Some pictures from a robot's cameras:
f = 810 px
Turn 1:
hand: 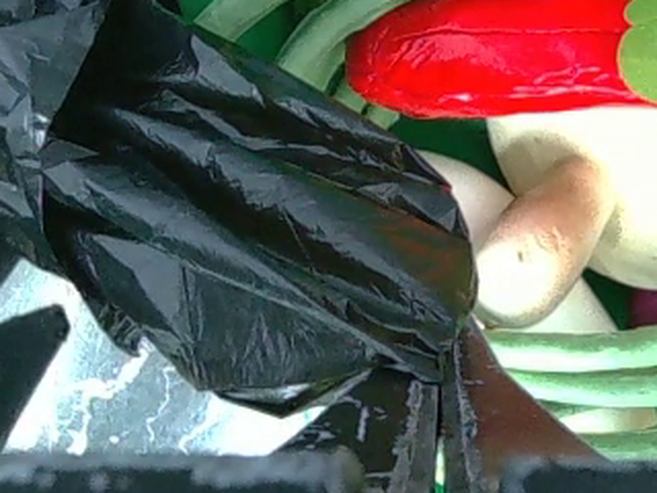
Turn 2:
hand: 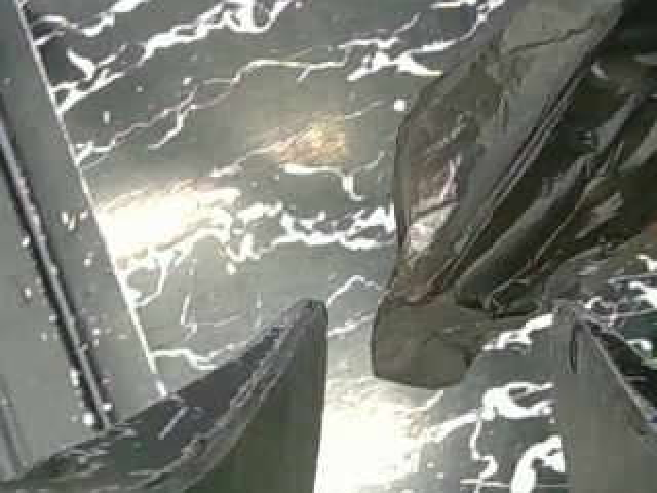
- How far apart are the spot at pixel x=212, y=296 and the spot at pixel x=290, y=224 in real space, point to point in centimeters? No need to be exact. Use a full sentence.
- A straight line from the spot at pixel x=212, y=296 to the spot at pixel x=290, y=224 would be 6 cm long.
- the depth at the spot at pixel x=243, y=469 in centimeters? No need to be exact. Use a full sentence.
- From where the picture was taken, the spot at pixel x=243, y=469 is about 9 cm away.
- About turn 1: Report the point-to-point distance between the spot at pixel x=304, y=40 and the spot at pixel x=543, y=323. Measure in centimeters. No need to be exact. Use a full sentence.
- Taking depth into account, the spot at pixel x=304, y=40 and the spot at pixel x=543, y=323 are 10 cm apart.
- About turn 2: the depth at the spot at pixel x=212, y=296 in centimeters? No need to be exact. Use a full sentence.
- The spot at pixel x=212, y=296 has a depth from the camera of 50 cm.
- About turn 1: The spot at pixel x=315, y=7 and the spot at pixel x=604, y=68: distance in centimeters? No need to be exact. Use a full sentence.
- As the crow flies, the spot at pixel x=315, y=7 to the spot at pixel x=604, y=68 is 8 cm.
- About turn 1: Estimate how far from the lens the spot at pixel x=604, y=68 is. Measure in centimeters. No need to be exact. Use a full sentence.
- The distance from the camera to the spot at pixel x=604, y=68 is 18 cm.
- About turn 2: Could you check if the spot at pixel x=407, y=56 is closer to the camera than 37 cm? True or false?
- False.
